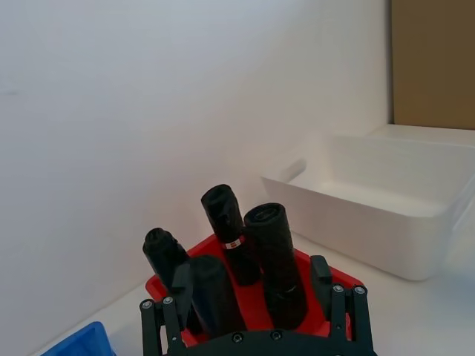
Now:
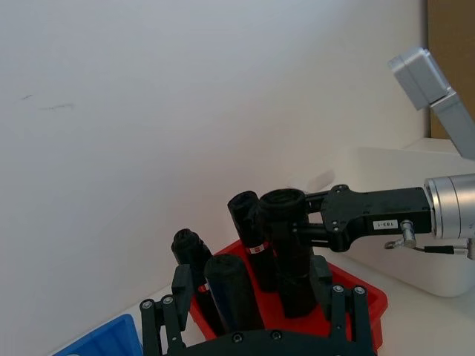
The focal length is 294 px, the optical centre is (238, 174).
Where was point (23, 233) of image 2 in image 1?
out of view
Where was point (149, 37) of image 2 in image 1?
[107, 18]
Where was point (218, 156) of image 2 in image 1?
[188, 148]
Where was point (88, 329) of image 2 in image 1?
[53, 339]
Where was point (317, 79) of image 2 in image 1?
[287, 66]
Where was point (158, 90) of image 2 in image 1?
[120, 78]
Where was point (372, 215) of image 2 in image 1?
moved
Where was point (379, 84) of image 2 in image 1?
[347, 72]
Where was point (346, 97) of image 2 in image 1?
[316, 85]
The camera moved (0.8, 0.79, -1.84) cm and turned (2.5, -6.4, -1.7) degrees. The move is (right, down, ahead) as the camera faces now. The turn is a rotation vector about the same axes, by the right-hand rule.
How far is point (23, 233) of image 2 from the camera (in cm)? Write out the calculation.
Same point in image 1: out of view, so can't triangulate
Depth: about 41.1 cm
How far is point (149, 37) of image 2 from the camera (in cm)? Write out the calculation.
Same point in image 1: (107, 18)
Lens distortion: small
Corrected for the turn = (107, 18) rotated by (-2.5, 6.4, 1.7) degrees = (151, 37)
Disparity in x = 151 - 149 = 2 px, too small to triangulate
Depth: about 45.2 cm
